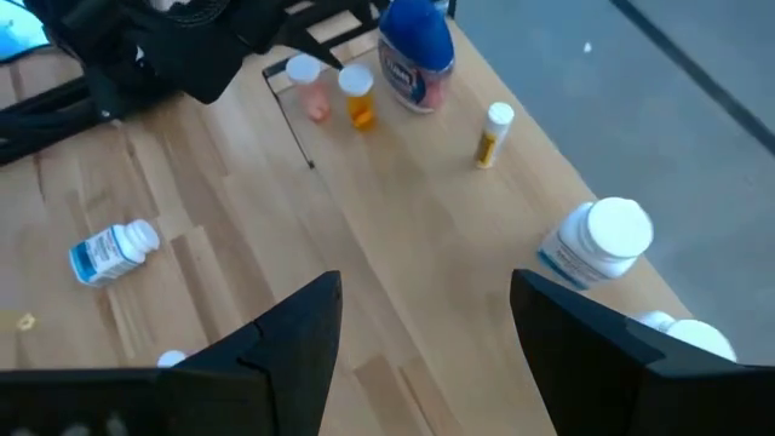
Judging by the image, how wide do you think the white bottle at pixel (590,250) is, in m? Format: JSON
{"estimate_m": 0.049}
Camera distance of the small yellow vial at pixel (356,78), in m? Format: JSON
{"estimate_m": 0.313}
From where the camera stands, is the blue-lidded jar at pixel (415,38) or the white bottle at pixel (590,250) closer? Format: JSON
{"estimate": "white bottle"}
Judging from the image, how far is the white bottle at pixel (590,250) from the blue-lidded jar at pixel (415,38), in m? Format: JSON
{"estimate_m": 0.191}
